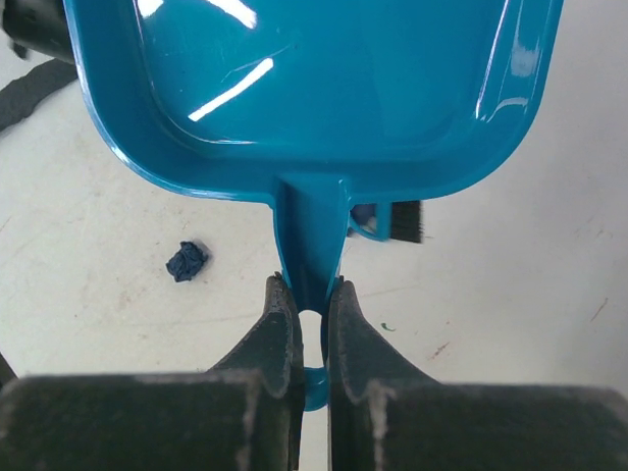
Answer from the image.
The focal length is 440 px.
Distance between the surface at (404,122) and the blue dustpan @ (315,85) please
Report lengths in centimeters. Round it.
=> roughly 3 centimeters
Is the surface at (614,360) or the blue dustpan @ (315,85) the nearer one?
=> the blue dustpan @ (315,85)
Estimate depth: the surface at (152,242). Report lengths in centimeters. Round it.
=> roughly 41 centimeters
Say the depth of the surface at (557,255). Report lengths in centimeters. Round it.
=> roughly 38 centimeters
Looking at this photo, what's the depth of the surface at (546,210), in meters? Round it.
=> roughly 0.39 meters
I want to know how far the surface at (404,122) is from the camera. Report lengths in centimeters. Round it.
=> roughly 13 centimeters
